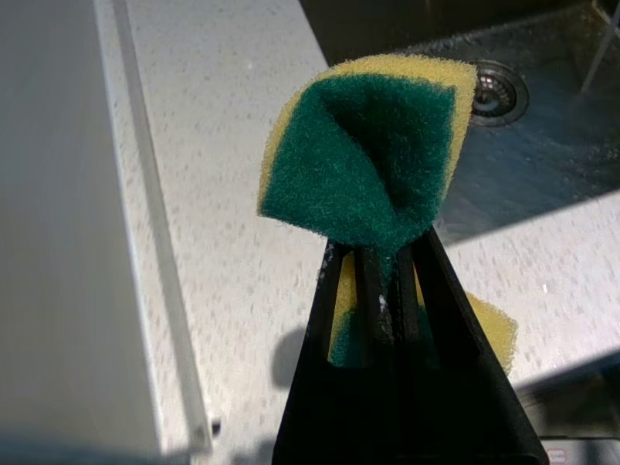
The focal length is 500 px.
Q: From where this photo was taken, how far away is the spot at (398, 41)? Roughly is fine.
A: About 700mm.
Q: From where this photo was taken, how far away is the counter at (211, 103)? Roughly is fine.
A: About 400mm.
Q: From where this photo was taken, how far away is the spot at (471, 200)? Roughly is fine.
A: About 619mm.
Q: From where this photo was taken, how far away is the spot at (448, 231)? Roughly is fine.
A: About 602mm.
